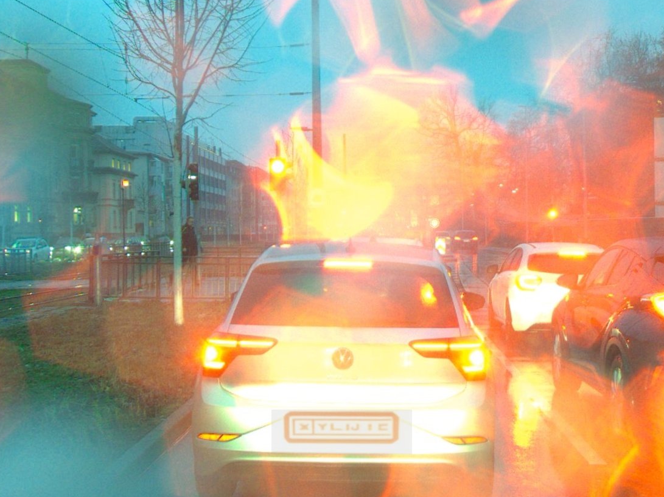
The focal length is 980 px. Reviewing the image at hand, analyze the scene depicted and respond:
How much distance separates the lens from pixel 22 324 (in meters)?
16.3

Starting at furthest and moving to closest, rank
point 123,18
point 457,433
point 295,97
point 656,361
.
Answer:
1. point 295,97
2. point 123,18
3. point 656,361
4. point 457,433

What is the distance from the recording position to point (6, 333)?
48.9ft

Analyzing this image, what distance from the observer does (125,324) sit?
16.0 meters

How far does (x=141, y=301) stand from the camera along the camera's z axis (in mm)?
21263

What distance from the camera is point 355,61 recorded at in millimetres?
31424

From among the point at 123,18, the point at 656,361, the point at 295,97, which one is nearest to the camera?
the point at 656,361

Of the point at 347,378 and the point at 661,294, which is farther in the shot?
the point at 661,294

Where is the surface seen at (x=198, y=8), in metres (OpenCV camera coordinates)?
(-1.88, -3.22, 13.99)

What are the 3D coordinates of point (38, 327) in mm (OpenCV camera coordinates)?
(-4494, 1148, 15564)

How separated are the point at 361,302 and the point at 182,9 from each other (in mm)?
10366

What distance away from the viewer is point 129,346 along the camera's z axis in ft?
41.2

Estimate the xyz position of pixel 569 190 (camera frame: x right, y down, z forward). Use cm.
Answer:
(332, -78, 1351)

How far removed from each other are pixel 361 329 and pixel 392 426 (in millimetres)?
515

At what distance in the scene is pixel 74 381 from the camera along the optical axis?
31.5ft

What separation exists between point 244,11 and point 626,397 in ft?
30.3

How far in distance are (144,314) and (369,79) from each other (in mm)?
15821

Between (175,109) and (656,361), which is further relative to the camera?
(175,109)

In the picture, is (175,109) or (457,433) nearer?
(457,433)

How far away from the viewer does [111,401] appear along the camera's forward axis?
28.0 feet

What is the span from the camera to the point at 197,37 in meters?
14.5

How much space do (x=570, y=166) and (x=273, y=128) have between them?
19.0 meters

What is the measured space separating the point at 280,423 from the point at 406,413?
25.7 inches
